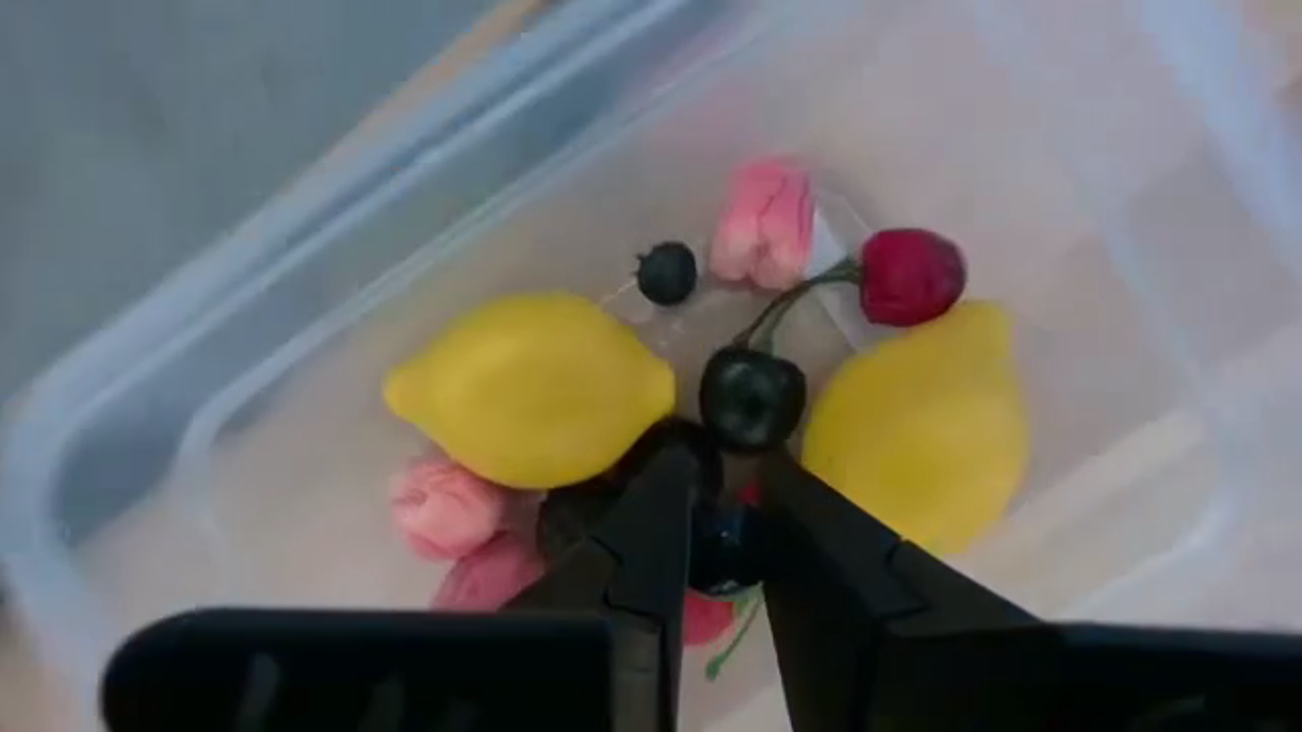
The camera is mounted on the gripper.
### Zoomed in at the bottom of this image and scrolling up, which of the red cherry at (910, 275) or the dark berry comes into view first?
A) the dark berry
B) the red cherry
A

### Compared with panning left, does panning the camera right carry more or less chance of the red cherry at (910, 275) blocking the middle of the view?
A) more
B) less
A

### If the red cherry at (910, 275) were pushed a little toward the left edge of the frame, would it get farther from the centre?
A) yes
B) no
B

